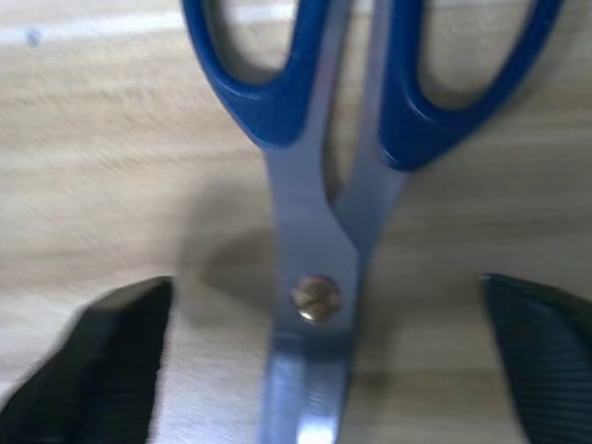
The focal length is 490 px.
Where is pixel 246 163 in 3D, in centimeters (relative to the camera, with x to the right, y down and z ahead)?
(-1.1, -1.3, 11.0)

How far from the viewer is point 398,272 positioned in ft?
0.341

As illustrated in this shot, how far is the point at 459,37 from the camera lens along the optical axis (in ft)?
0.351

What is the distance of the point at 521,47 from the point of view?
0.101m

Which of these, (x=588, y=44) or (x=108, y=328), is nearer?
(x=108, y=328)

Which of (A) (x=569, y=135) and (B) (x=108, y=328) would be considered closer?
(B) (x=108, y=328)

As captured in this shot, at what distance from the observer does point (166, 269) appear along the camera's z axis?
11.0 centimetres

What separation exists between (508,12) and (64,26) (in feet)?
0.331

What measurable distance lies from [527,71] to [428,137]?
0.079ft

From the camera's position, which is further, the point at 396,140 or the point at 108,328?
the point at 396,140

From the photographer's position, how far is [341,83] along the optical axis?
0.355 ft

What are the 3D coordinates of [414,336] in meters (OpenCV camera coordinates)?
(0.025, 0.025, 0.102)

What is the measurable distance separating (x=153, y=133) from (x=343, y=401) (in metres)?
0.074

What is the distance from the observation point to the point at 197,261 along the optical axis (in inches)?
4.30

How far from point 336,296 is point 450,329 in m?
0.025

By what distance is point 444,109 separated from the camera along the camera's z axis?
4.04 inches

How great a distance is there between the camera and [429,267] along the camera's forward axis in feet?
0.340

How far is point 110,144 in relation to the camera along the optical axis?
0.113m

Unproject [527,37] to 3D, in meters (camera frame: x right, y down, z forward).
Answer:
(0.048, -0.038, 0.101)

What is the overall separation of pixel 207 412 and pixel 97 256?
0.146 ft
